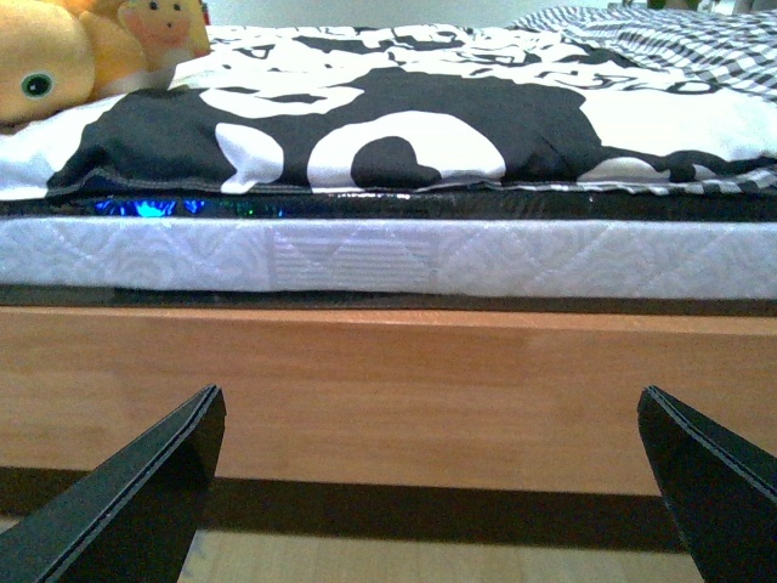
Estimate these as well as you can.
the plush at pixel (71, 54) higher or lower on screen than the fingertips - higher
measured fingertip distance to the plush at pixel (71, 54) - 37 cm
